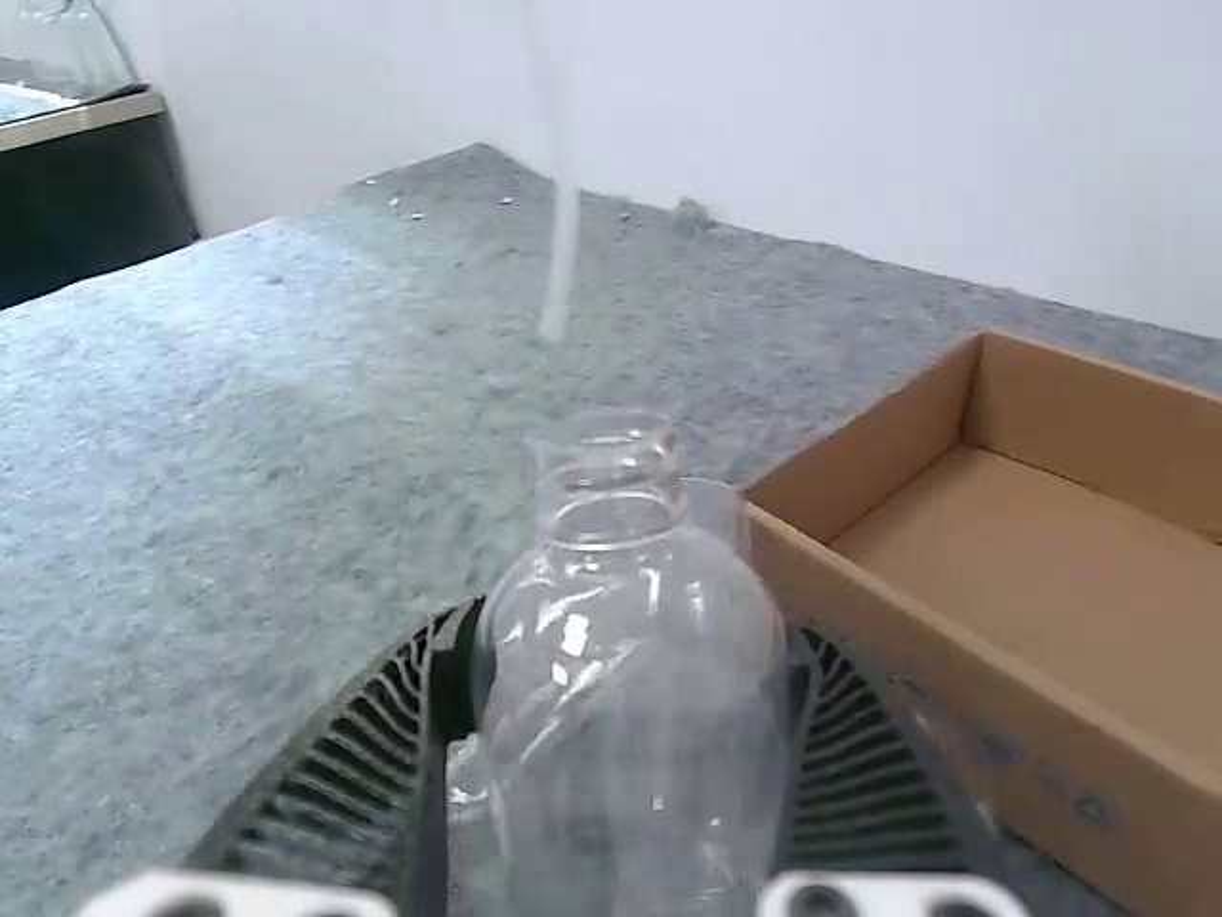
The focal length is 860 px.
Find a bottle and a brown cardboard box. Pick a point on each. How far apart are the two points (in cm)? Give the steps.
Bottle: at (621, 736), depth ~ 10.7 cm
Brown cardboard box: at (1007, 530), depth ~ 33.0 cm
Gap across the image ~ 14.6 cm
Depth gap = 33.0 - 10.7 = 22.3 cm
Total distance = sqrt(gap across the image**2 + depth gap**2) = sqrt(14.6**2 + 22.3**2) = 26.7 cm
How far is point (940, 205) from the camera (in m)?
0.556
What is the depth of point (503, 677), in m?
0.114
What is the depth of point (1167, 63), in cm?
42.9
